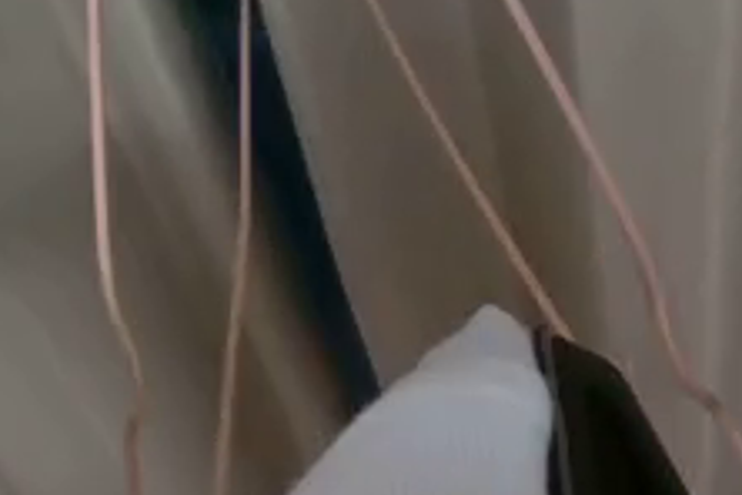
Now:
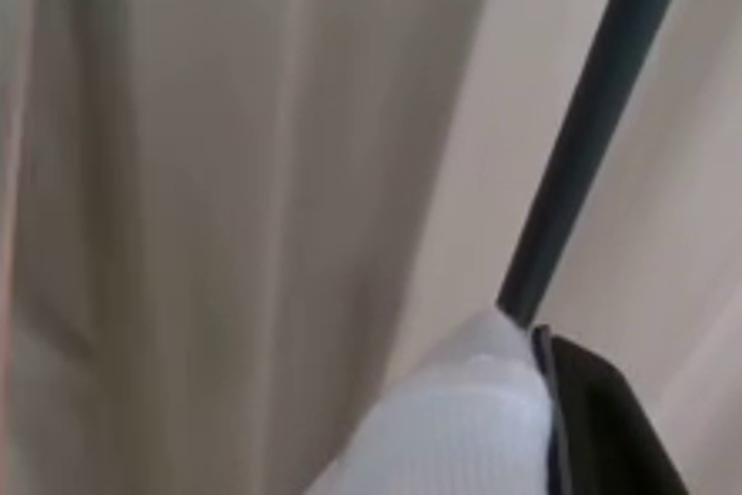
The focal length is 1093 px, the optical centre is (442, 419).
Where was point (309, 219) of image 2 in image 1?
out of view
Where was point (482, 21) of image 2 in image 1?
out of view
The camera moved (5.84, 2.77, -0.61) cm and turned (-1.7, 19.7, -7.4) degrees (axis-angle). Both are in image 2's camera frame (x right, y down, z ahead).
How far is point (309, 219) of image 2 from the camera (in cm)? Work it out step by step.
In image 1: out of view, so can't triangulate
Estimated depth ≈ 80.2 cm
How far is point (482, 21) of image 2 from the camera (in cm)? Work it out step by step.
In image 1: out of view, so can't triangulate
Estimated depth ≈ 57.9 cm
